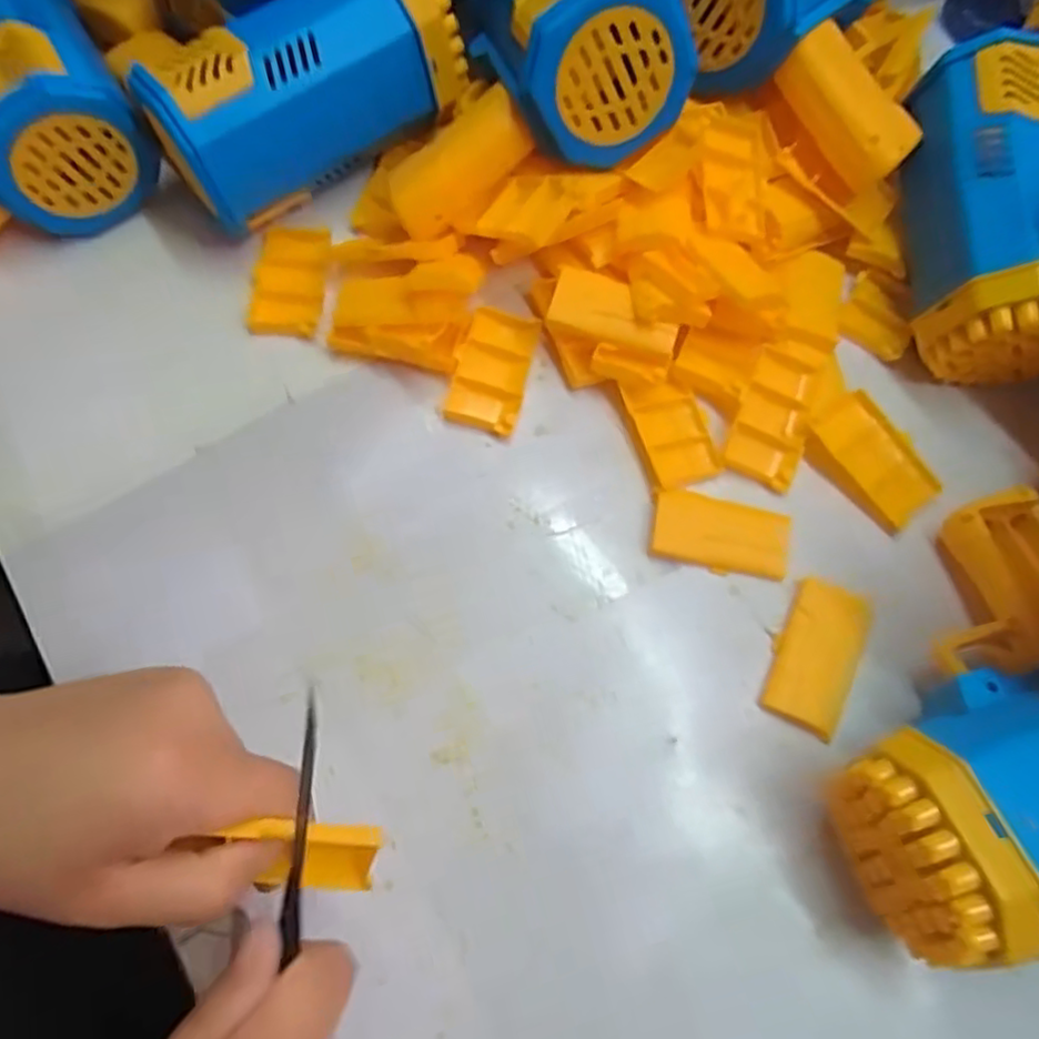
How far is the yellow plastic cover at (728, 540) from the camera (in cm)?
33.2
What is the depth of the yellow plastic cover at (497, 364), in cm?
35.6
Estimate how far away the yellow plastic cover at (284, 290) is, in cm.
36.9
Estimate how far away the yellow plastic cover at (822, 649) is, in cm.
31.2
